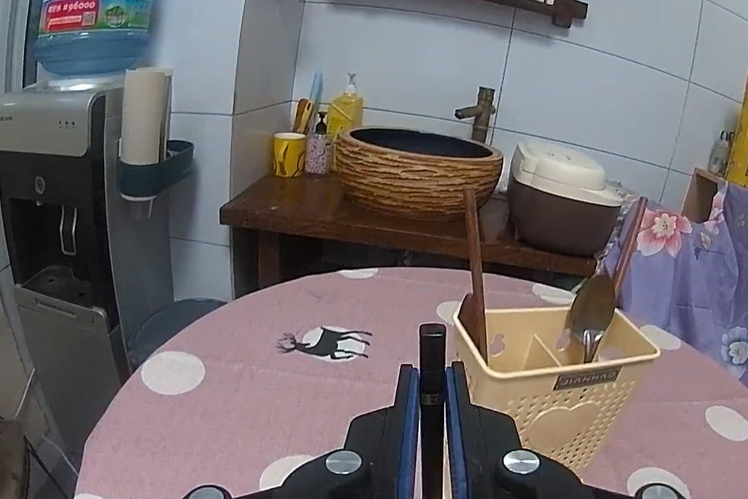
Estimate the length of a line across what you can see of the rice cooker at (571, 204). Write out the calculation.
Physical span ≈ 23.3 cm
Edges: (508, 182), (616, 220)
Apparent span = sqrt((616 - 508)^2 + (220 - 182)^2) = 114 px
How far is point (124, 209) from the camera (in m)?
0.705
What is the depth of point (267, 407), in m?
0.385
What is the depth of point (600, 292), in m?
0.315
